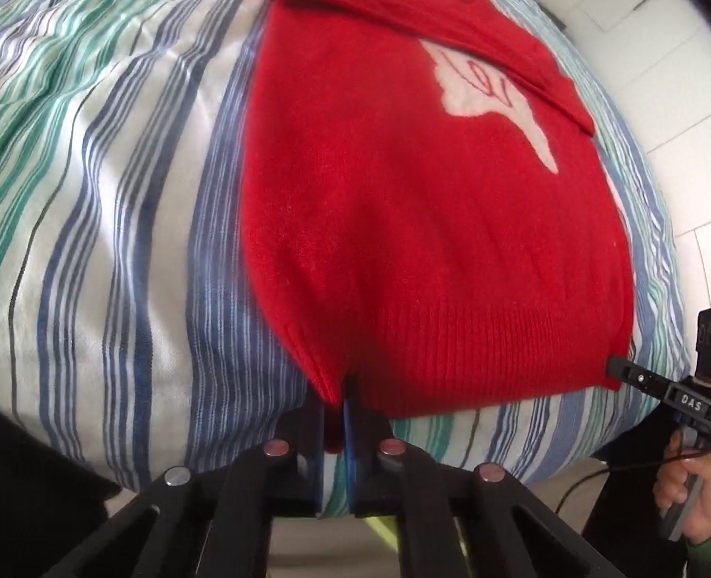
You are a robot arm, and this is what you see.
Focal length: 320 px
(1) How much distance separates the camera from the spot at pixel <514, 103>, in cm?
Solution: 21.4 centimetres, roughly.
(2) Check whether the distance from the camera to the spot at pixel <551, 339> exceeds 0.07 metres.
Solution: Yes.
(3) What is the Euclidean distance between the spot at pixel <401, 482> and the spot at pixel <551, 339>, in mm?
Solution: I'd say 136 millimetres.
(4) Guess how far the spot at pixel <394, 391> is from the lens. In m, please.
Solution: The camera is 0.115 metres from the spot at pixel <394, 391>.
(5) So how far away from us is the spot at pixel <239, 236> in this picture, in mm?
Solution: I'd say 106 millimetres.
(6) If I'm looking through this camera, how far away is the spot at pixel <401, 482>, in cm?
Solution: It's 6.4 centimetres away.
